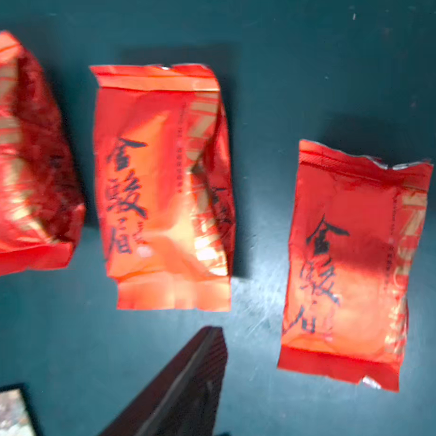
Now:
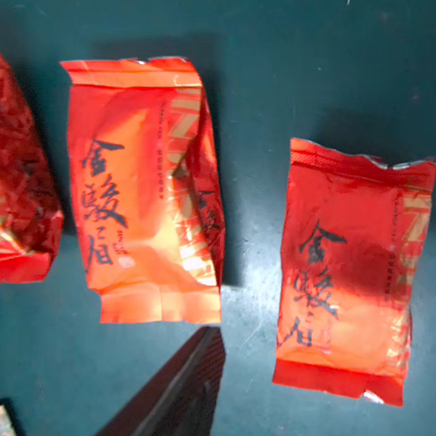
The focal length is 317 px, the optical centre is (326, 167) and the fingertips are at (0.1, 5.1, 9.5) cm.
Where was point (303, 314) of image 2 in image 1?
[308, 302]
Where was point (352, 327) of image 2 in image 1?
[353, 314]
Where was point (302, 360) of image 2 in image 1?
[305, 347]
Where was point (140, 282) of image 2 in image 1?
[156, 271]
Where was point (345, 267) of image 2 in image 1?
[347, 258]
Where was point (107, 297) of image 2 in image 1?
[124, 284]
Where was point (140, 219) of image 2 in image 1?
[159, 211]
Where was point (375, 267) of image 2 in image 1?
[375, 259]
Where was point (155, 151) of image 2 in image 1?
[175, 149]
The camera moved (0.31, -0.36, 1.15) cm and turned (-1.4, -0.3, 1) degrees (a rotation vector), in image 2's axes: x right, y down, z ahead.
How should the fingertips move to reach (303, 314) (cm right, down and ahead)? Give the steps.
Same point in image 1: (308, 302)
Lens distortion: small
Without the rotation = (308, 302) rotated by (1.4, 0.3, -1) degrees = (312, 293)
Parallax in y = 293 − 314 = -21 px
Pixels from centre = 293 − 167 = 126 px
Depth = (focal length × move down − pixels from centre × move ahead) / parallax = (317 × (-0.36) − 126 × 1.15) / (-21) = (-114.12 − 144.9) / (-21) = -259.02 / (-21) = 12.3 cm
Right of the camera ≈ -0.9 cm
Down from the camera ≈ 5.3 cm
From the fingertips = (right, down, depth) − fingertips = (-0.9, 5.3, 12.3) − (0.1, 5.1, 9.5) = (-1.0, 0.2, 2.8) cm
Between the fingers? no
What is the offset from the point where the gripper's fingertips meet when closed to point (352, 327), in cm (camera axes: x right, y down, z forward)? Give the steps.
Same point in image 1: (353, 314)
Lens distortion: small
Without the rotation = (353, 314) rotated by (1.4, 0.3, -1) degrees = (357, 304)
Parallax in y = 304 − 327 = -23 px
Pixels from centre = 304 − 167 = 137 px
Depth = (focal length × move down − pixels from centre × move ahead) / parallax = (317 × (-0.36) − 137 × 1.15) / (-23) = (-114.12 − 157.55) / (-23) = -271.67 / (-23) = 11.8 cm
Right of the camera ≈ 1.0 cm
Down from the camera ≈ 5.5 cm
From the fingertips = (right, down, depth) − fingertips = (1.0, 5.5, 11.8) − (0.1, 5.1, 9.5) = (0.9, 0.4, 2.3) cm
Between the fingers? no
